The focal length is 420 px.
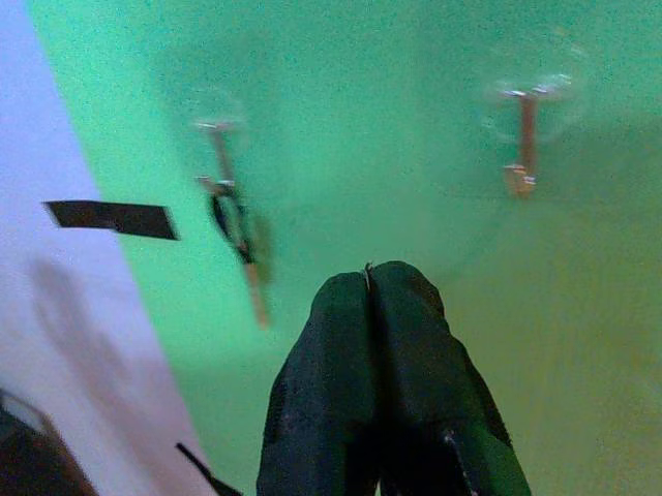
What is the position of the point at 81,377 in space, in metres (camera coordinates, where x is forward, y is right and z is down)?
(0.353, -0.210, 0.115)

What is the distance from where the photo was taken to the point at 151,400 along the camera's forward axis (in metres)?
0.294

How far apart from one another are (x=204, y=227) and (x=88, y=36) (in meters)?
0.086

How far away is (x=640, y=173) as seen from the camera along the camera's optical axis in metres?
0.094

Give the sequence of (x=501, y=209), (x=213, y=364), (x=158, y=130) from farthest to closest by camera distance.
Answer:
1. (x=213, y=364)
2. (x=158, y=130)
3. (x=501, y=209)

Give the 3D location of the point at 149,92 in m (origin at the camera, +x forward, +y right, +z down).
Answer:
(0.160, -0.069, -0.057)

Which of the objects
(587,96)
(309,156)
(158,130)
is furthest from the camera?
(158,130)

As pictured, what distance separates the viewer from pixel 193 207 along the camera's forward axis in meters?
0.176

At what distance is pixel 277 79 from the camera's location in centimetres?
13.0

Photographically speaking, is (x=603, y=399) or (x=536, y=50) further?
(x=603, y=399)

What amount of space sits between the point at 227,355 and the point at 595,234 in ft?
0.570

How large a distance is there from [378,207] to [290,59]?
0.170 feet

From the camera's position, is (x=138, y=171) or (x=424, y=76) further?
(x=138, y=171)

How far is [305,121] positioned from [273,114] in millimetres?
12

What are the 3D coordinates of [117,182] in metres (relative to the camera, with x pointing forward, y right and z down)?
(0.198, -0.100, -0.028)

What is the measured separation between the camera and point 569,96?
0.094 metres

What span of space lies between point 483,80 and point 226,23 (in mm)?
81

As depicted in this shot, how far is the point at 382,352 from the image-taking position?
0.070 metres

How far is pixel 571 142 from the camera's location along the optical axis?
98mm

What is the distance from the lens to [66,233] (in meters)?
0.248

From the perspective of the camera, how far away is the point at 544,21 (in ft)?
0.296

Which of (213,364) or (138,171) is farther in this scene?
(213,364)

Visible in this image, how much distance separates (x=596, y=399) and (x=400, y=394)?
95 mm
